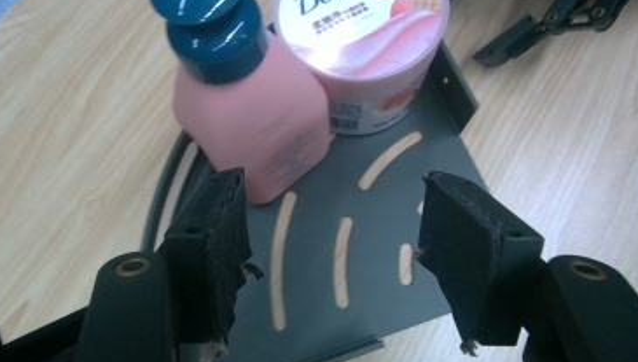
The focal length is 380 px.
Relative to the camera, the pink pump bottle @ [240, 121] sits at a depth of 6.5 in.
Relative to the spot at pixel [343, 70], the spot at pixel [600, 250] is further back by 1.3 in.
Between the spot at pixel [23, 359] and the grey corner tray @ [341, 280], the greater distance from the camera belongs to the grey corner tray @ [341, 280].
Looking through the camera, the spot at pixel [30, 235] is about 10.1 in away.
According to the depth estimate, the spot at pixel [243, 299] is 9.2 in from the camera.
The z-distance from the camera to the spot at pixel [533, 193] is 9.7 in.
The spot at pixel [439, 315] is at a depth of 8.9 in.
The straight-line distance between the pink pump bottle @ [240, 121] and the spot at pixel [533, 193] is 7.6 in.
